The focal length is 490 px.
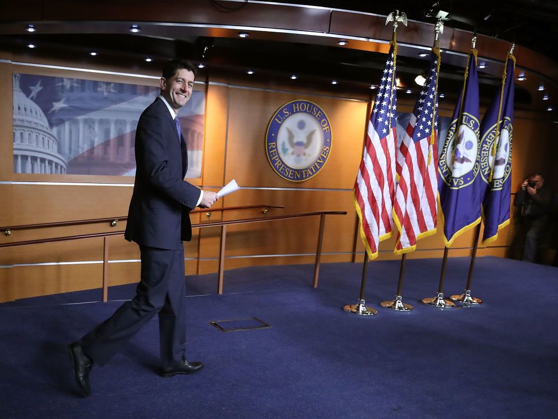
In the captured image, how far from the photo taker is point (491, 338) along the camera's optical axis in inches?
152

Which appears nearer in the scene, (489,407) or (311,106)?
(489,407)

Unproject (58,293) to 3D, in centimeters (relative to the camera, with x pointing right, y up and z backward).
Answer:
(-237, -90, -526)

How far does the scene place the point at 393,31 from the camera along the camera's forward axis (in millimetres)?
3958

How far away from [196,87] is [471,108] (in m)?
2.96

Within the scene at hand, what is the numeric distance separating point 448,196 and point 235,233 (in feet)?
8.80

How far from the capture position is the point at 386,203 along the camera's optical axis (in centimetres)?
416

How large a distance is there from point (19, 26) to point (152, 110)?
2.33 meters

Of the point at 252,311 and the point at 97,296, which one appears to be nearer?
the point at 252,311

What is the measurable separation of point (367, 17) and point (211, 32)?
4.30 feet

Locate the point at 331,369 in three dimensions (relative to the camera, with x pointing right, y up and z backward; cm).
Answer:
(33, -101, -308)

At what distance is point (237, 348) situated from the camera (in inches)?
130

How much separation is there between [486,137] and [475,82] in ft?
1.75

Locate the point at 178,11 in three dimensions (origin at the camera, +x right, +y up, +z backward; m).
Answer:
(-0.80, 1.58, -3.90)

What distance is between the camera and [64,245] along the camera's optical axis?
5276mm

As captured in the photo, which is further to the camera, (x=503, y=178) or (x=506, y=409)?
(x=503, y=178)

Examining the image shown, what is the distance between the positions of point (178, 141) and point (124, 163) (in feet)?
9.92

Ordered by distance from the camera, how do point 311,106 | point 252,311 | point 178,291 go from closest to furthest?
point 178,291 → point 252,311 → point 311,106

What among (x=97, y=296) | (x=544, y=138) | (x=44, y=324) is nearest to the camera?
(x=44, y=324)

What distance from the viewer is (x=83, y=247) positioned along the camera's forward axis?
537 cm

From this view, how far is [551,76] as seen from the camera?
220 inches

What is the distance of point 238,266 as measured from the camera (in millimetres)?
6185

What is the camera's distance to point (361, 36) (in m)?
4.15
